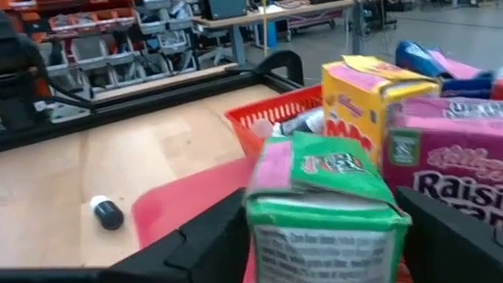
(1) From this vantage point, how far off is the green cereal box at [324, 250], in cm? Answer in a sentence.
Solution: That's 8 cm.
